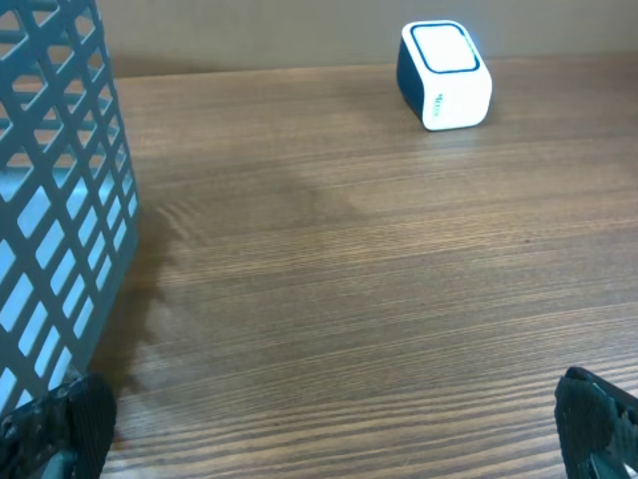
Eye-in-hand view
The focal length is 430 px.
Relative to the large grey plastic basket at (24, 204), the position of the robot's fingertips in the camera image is lower.
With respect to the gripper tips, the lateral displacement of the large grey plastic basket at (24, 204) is 14 centimetres left.
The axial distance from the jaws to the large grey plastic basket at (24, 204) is 11 centimetres.
